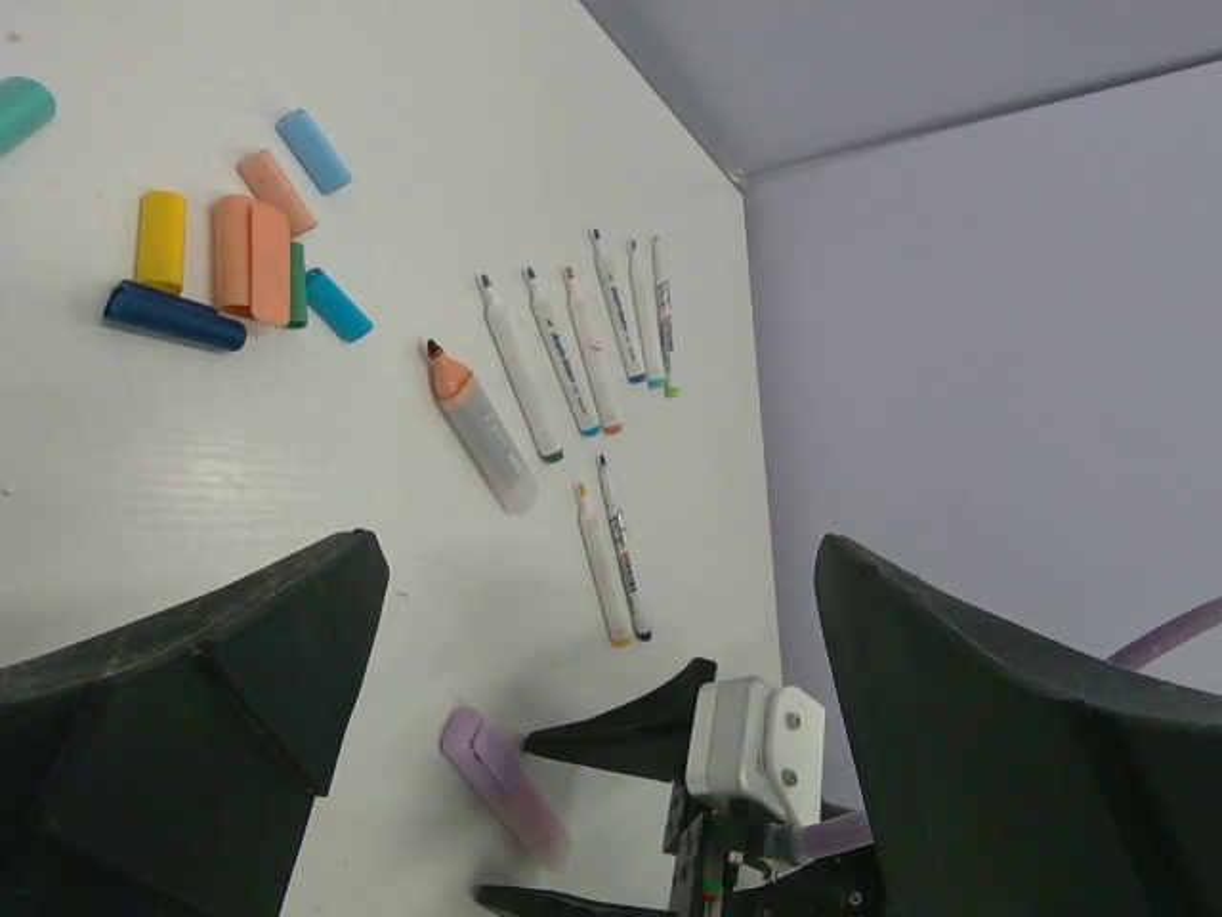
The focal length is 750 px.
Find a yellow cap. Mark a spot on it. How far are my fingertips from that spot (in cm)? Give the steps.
Where the fingertips would meet: pixel (596, 547), depth ~ 15.0 cm
Yellow cap: pixel (163, 209), depth ~ 22.8 cm
Forward = object depth - fingertip depth = 22.8 - 15.0 = 7.8 cm
Right of the fingertips ~ -13.6 cm
Down from the fingertips ~ -9.5 cm
Total distance = sqrt(forward**2 + right**2 + down**2) = sqrt(7.8**2 + (-13.6)**2 + (-9.5)**2) = 18.3 cm
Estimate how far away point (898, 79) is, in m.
0.743
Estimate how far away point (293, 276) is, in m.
0.266
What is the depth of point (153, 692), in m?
0.079
